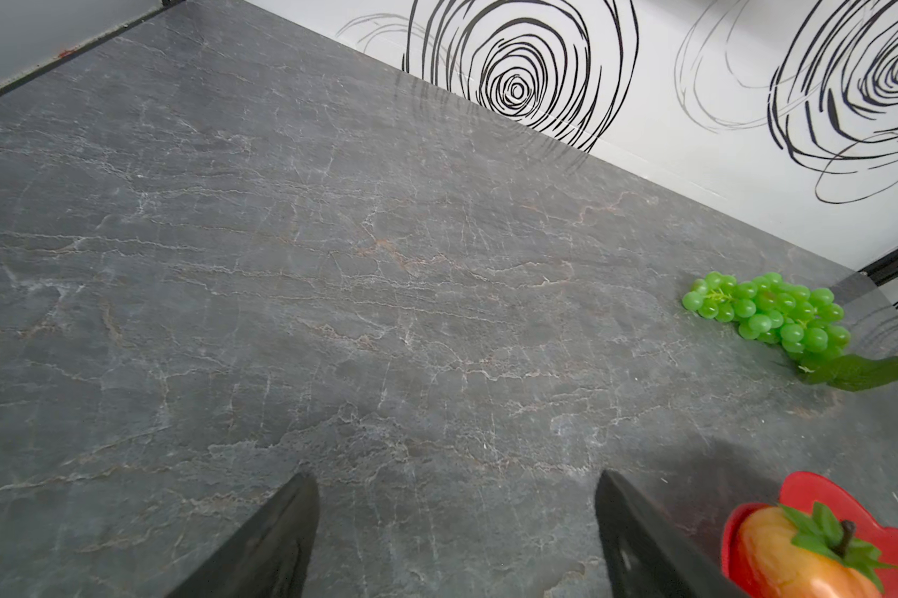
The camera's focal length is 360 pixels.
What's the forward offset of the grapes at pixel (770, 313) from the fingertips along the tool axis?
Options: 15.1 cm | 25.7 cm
25.7 cm
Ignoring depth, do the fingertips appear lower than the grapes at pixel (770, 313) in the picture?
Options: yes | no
yes
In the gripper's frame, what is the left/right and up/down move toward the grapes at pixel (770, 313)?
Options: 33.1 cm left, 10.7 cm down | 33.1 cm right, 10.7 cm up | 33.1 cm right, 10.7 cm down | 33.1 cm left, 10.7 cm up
33.1 cm right, 10.7 cm down
